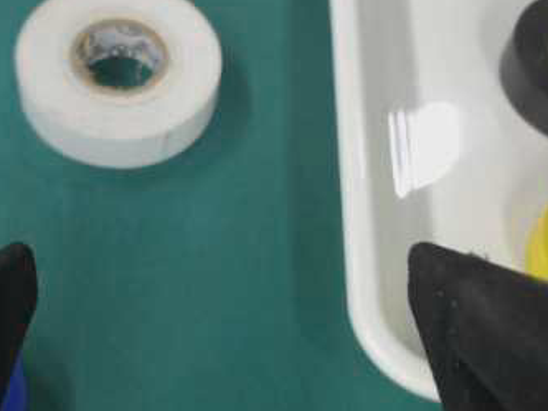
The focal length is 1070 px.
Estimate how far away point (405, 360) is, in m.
0.32
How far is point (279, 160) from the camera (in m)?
0.40
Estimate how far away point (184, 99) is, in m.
0.39
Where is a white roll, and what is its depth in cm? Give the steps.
Position in the image: (99, 122)
Opposite edges: (17, 74), (220, 74)
Size in pixels = 220 − 17 = 203 px
Actual size ≈ 7.4 cm
Distance from the camera = focal length × actual size ÷ size in pixels = 1070 × 7.4 ÷ 203 = 39.0 cm
